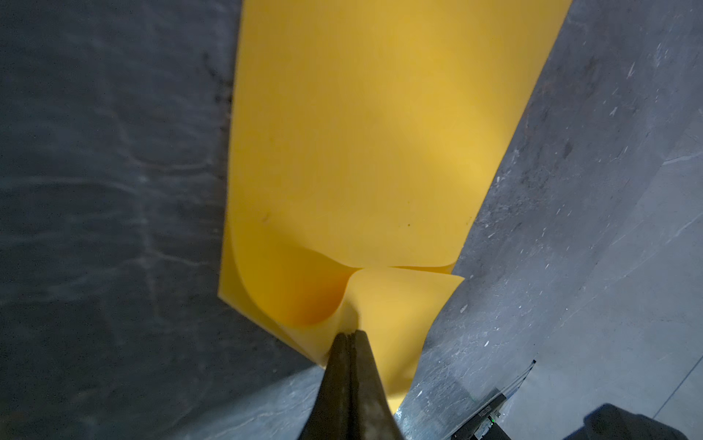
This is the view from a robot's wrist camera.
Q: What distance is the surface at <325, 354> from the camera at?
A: 9.0cm.
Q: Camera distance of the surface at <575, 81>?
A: 12.0cm.
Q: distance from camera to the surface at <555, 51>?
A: 9.8cm.
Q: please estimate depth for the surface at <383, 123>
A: 6.4cm.
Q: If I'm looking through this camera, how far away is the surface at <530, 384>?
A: 61.1cm.
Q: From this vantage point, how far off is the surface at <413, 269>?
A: 10.2cm.
